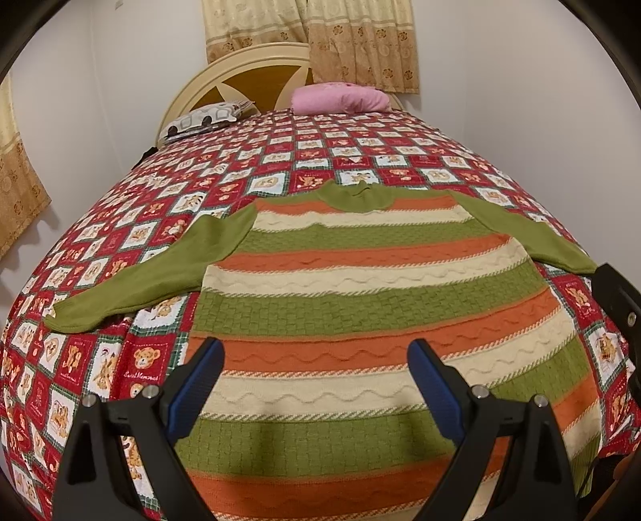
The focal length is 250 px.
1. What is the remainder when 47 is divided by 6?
The remainder is 5.
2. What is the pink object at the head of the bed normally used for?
Supporting the head during sleep
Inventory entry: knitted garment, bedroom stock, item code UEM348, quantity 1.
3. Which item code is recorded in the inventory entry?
The recorded item code is UEM348.
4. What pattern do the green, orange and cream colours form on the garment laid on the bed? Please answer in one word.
Stripes
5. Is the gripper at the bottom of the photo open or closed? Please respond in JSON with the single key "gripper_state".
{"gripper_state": "open"}
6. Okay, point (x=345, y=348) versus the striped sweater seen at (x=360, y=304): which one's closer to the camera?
point (x=345, y=348)
